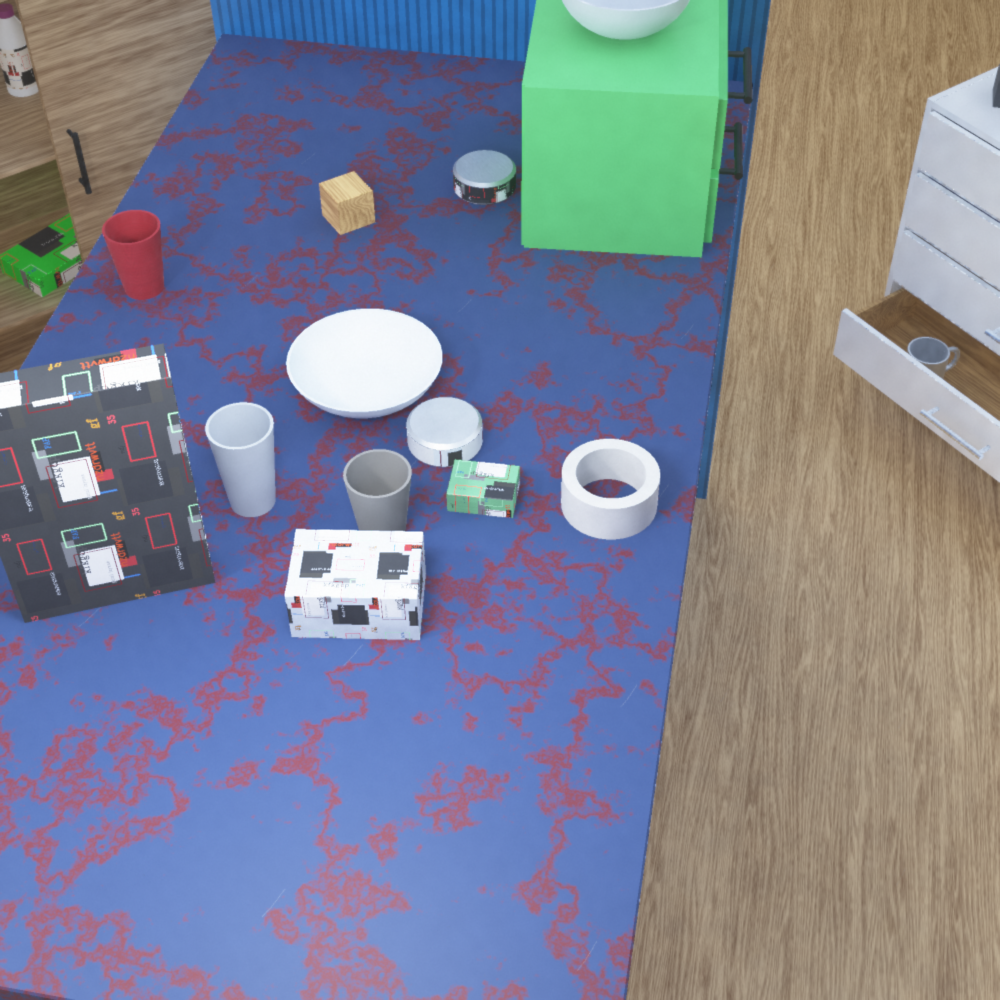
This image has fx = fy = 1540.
d(the bowl at [364, 362], the cup at [136, 252]):
0.3 meters
distance camera to the bowl at [364, 362]:
1.8 meters
the cup at [136, 252] depth estimate:
1.9 meters
far object point [194, 465] vs the block at [347, 202]:
The block at [347, 202]
straight-line distance the block at [347, 202] to point [295, 356]:
0.3 meters
farther target (point [913, 761], point [371, 503]):
Point [913, 761]
depth of the can at [444, 431]:
1.7 meters
